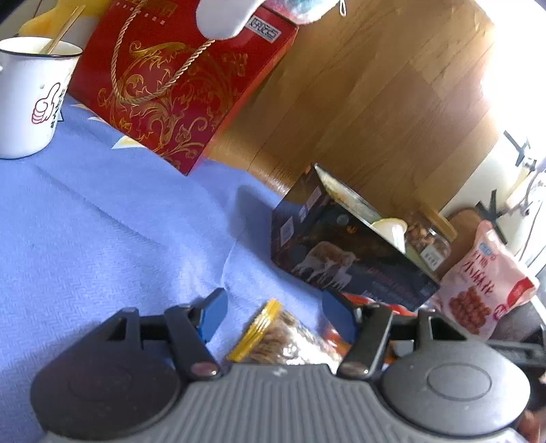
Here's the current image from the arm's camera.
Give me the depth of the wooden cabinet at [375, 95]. 31.9 centimeters.
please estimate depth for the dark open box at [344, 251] 22.4 centimeters.
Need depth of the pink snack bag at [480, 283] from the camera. 40.0 centimeters.
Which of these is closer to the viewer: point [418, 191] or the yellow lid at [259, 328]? The yellow lid at [259, 328].
